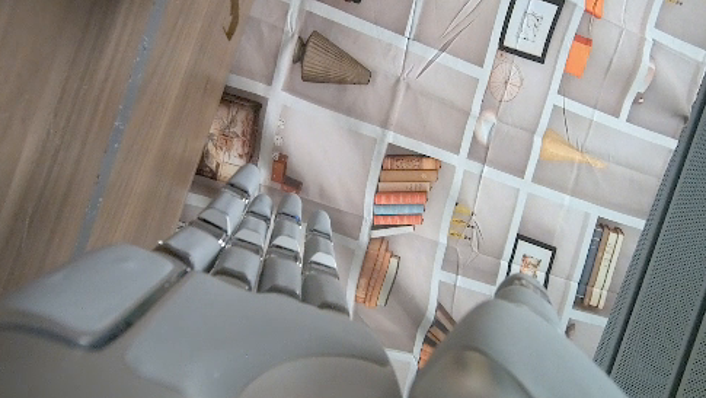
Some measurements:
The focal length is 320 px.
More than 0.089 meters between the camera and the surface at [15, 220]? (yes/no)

yes

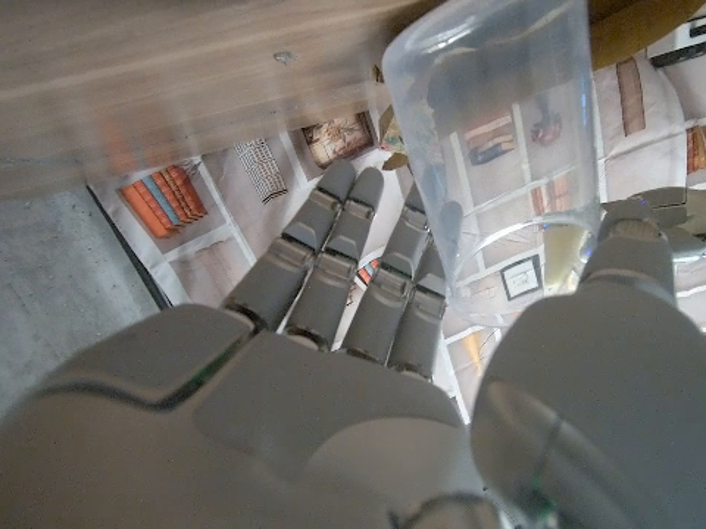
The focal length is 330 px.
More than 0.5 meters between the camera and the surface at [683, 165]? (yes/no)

yes

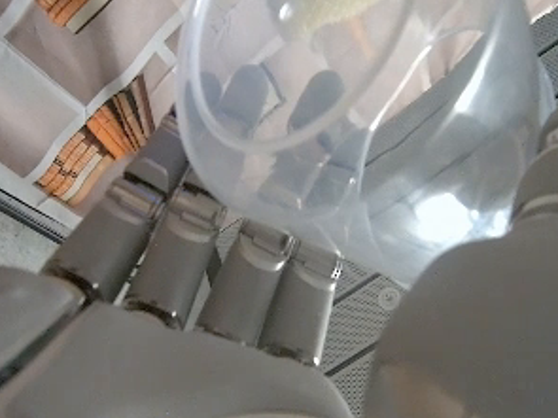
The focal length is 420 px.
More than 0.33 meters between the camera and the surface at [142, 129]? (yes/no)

yes

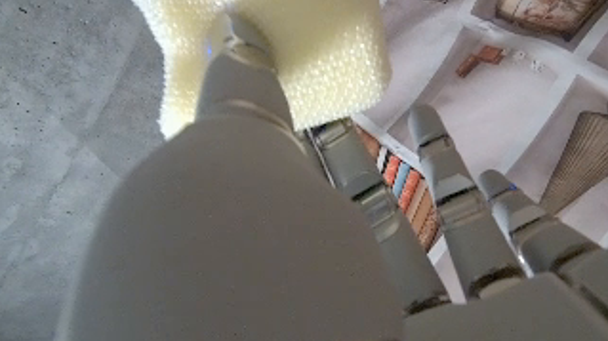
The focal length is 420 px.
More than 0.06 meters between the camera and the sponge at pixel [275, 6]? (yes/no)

yes

